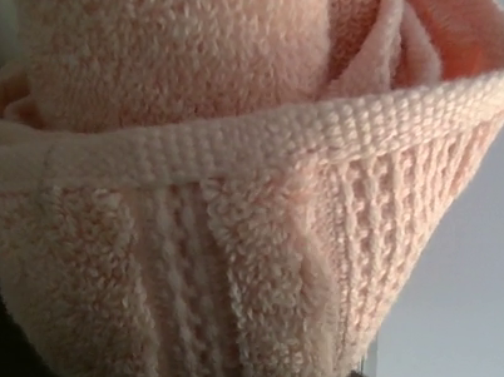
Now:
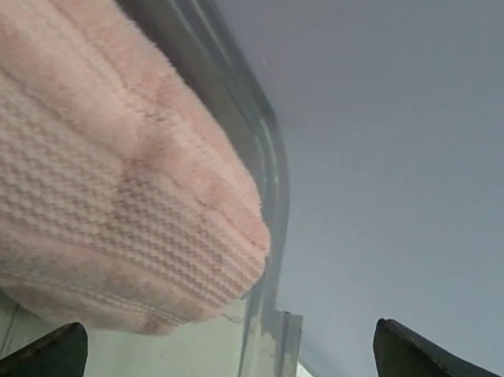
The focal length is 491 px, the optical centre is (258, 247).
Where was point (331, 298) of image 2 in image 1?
out of view
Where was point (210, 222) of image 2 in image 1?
out of view
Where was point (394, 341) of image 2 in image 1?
on the gripper
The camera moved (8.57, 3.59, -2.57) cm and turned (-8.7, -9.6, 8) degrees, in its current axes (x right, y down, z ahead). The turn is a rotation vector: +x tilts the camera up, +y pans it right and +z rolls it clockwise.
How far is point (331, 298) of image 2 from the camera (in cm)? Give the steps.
Match in image 1: out of view, so can't triangulate
Estimated depth ≈ 38.1 cm
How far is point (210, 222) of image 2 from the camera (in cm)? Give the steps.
Match in image 1: out of view, so can't triangulate
Estimated depth ≈ 16.1 cm
